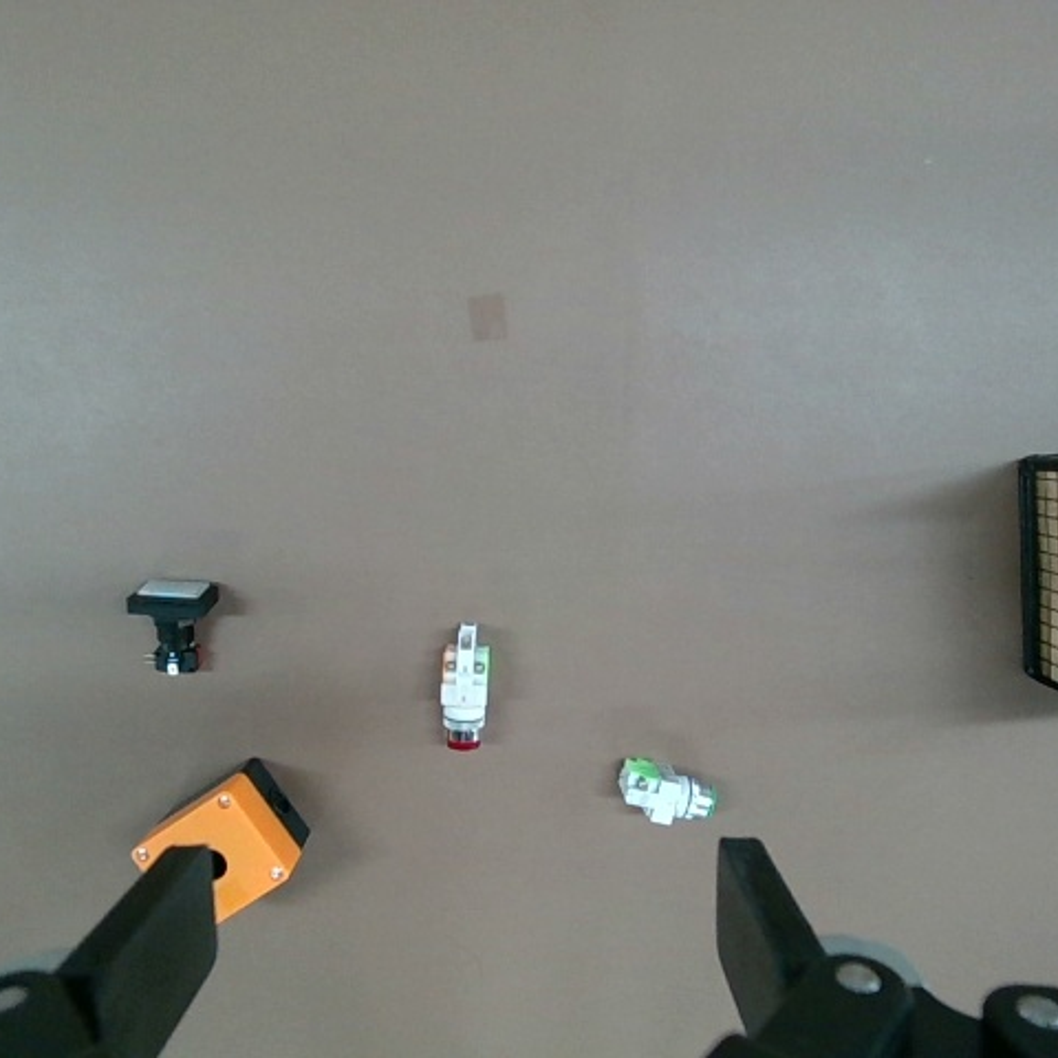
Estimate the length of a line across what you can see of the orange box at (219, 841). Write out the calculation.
Real span ≈ 7.5 cm
Opposite edges: (191, 801), (258, 897)
Span in the image = sqrt((258 - 191)^2 + (897 - 801)^2) = 117 px
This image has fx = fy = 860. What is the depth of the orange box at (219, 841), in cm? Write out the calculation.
Distance from the camera = focal length * real span / span in the image = 860 * 7.5 / 117 = 55.1 cm
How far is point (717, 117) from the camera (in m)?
0.56
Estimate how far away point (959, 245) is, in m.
0.57
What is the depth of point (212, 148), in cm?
55.3
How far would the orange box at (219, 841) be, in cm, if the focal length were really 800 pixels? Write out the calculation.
Distance from the camera = focal length * real span / span in the image = 800 * 7.5 / 117 = 51.3 cm
